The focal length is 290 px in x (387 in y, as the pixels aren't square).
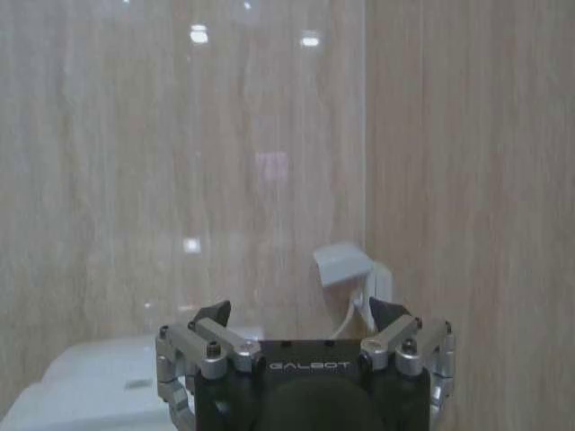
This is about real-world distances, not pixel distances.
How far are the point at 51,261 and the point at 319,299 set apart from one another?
1.892ft

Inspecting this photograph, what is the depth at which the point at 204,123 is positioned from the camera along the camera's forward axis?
64.8 cm

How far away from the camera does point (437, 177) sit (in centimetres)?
40.9

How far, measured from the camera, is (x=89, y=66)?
62.0 cm

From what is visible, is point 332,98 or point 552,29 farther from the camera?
point 332,98

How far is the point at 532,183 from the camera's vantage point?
0.264m

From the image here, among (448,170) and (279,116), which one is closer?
(448,170)

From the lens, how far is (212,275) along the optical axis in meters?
0.653

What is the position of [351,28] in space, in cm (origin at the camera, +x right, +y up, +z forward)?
(14.7, 33.8, 68.3)

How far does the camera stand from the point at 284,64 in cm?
66.6

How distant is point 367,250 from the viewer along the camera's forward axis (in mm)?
679

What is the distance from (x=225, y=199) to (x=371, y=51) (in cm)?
40.6

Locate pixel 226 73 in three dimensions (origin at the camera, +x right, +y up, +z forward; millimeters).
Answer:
(-138, 246, 652)

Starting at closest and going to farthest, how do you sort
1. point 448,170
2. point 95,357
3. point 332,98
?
point 448,170 < point 95,357 < point 332,98

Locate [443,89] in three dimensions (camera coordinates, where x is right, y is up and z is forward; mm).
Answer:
(209, 133, 393)

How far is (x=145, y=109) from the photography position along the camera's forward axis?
2.078 feet

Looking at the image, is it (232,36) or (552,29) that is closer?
(552,29)

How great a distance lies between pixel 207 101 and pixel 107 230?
299 mm

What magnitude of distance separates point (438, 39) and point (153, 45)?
561 millimetres

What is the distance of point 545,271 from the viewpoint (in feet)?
0.826

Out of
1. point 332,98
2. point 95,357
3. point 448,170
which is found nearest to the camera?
point 448,170

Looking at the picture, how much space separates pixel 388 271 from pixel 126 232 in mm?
549

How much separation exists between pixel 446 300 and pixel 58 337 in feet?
2.415
